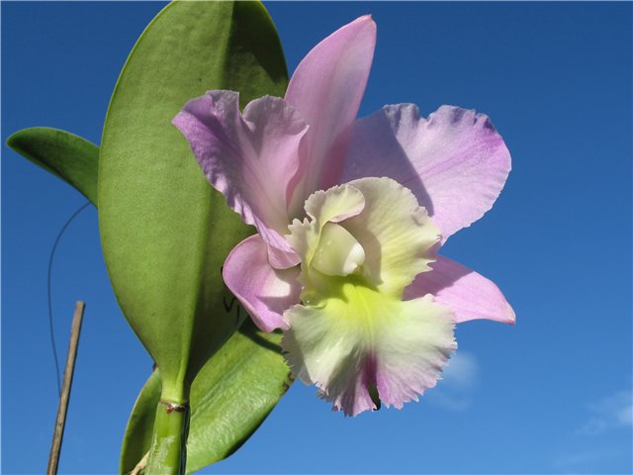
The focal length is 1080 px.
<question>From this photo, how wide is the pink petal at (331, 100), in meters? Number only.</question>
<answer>0.026</answer>
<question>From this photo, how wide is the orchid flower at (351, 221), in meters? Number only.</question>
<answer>0.126</answer>
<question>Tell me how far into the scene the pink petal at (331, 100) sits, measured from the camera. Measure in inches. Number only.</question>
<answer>15.6</answer>
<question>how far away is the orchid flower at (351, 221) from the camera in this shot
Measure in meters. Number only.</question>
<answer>0.398</answer>
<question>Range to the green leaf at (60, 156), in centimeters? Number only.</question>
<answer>43.8</answer>
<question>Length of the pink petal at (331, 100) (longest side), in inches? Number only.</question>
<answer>2.9</answer>
